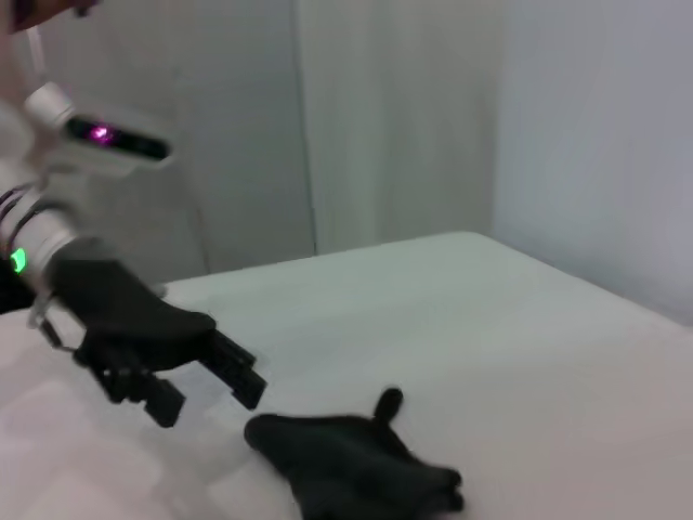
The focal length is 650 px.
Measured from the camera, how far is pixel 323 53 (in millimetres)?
1713

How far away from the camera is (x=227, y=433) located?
0.466 meters

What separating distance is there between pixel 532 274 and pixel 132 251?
56.27 inches

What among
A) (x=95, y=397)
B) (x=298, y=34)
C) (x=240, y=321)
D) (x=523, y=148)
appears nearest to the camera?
(x=95, y=397)

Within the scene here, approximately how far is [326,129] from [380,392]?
1.364m

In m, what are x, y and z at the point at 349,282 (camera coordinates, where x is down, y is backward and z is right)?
(0.023, -0.732, -0.005)

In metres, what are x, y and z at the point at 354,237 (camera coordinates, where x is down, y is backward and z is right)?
(-0.065, -1.759, 0.003)

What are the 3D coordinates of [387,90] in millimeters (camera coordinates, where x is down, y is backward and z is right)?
(-371, -1421, 72)

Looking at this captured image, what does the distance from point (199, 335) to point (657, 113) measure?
0.478 metres

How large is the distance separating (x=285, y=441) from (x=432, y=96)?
3.161ft

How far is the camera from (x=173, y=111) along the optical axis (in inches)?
70.60

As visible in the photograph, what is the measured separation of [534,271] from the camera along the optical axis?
2.425ft

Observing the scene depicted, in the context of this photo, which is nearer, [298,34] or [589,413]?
[589,413]

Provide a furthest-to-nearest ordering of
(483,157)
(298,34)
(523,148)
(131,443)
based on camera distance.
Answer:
(298,34) > (483,157) > (523,148) > (131,443)

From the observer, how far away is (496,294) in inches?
26.87

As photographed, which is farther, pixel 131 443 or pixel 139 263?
pixel 139 263

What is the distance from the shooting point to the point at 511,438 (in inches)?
17.45

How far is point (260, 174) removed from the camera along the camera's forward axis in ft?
6.328

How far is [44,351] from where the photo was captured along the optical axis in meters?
0.607

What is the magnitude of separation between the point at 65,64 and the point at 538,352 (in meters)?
1.524

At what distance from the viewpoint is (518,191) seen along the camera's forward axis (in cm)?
84.1

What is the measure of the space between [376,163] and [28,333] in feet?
3.315

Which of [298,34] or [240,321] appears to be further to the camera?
[298,34]
